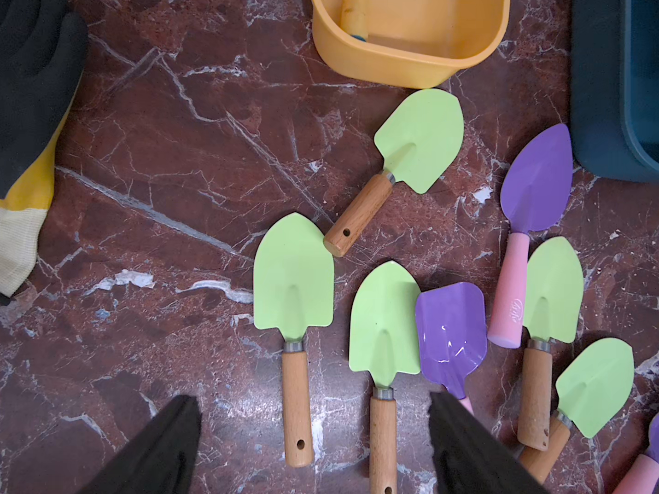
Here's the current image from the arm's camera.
[request] Pixel (141, 425) vs pixel (482, 402): is the first one nearer the camera?
A) No B) Yes
[reply] B
[request] How far away does pixel (255, 315) sit from the point where this was shot?
A) 10.4 in B) 18.3 in
[reply] A
[request] depth from camera for pixel (177, 139)
A) 5.9 in B) 3.3 in C) 18.4 in D) 10.4 in
[reply] D
[request] Depth of pixel (253, 360) from the viewer?
A) 10.9 in B) 28.5 in C) 17.6 in
[reply] A
[request] How far is pixel (255, 315) away from pixel (253, 360)?
A) 1.1 in B) 1.7 in
[reply] B
[request] Distance of pixel (175, 323) from the lens?
A) 10.4 in B) 5.9 in
[reply] A
[request] What depth does the camera see pixel (218, 158) at?
A) 10.7 in B) 6.3 in
[reply] A
